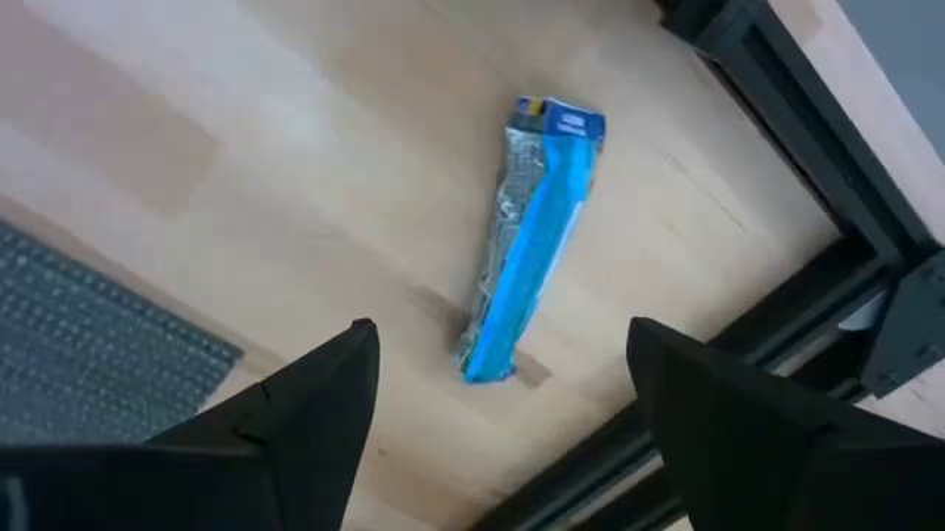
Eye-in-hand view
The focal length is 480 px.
- Along the gripper's pointing direction, would the blue bar located at 535,235 lie beyond a 0.05 meters advance? (Y/N)
= Y.
- Operator question: how far should I jog the arm left/right and up/down to center on the blue bar located at 535,235? In m, please.
= 0.014 to the right, then 0.003 up
